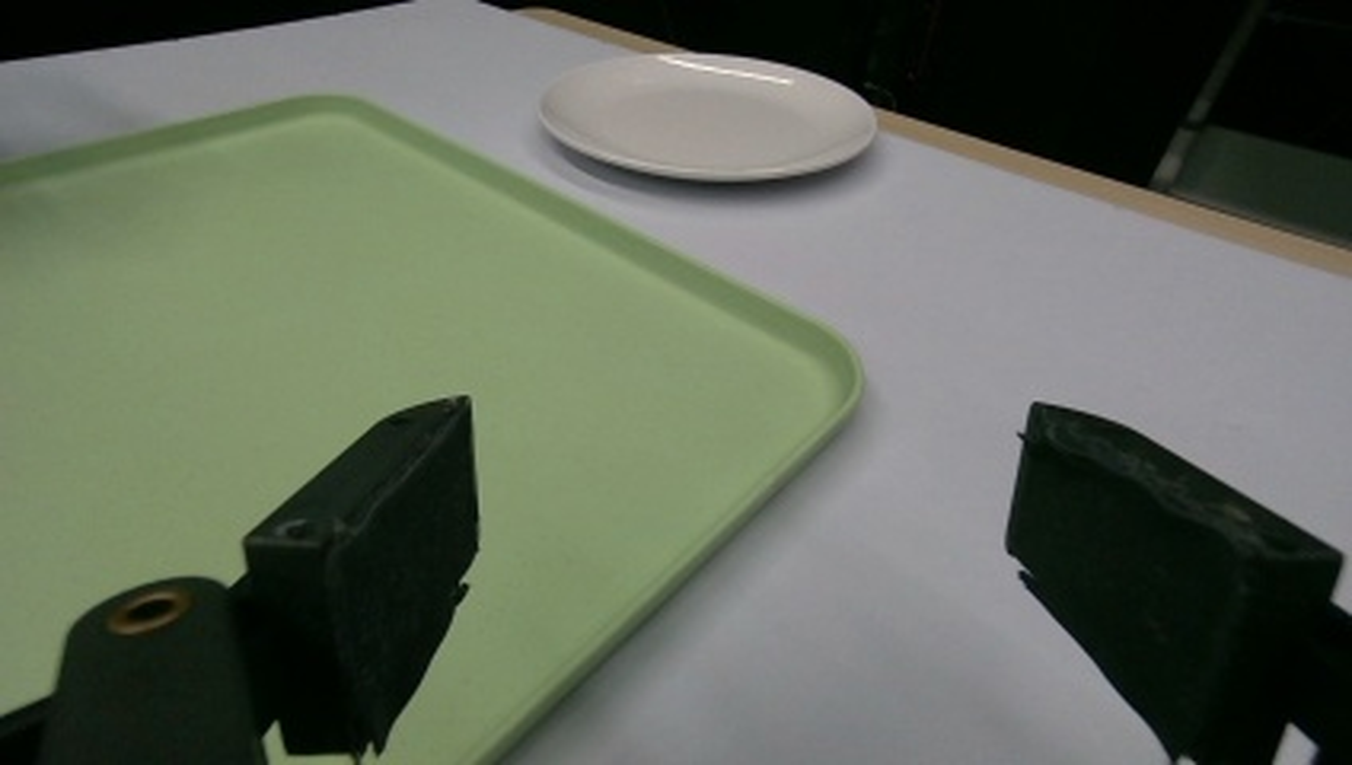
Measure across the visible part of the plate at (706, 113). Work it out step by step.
Physical size ~ 19.7 cm
Opposite edges: (540, 116), (875, 116)
Apparent size = 875 - 540 = 335 px
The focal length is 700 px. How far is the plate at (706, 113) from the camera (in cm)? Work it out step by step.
Depth = focal length * physical size / apparent size = 700 * 19.7 / 335 = 41.2 cm
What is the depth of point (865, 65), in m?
1.480
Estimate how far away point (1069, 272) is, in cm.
32.0
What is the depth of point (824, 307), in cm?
29.2
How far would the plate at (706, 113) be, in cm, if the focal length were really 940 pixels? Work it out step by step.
Depth = focal length * physical size / apparent size = 940 * 19.7 / 335 = 55.3 cm
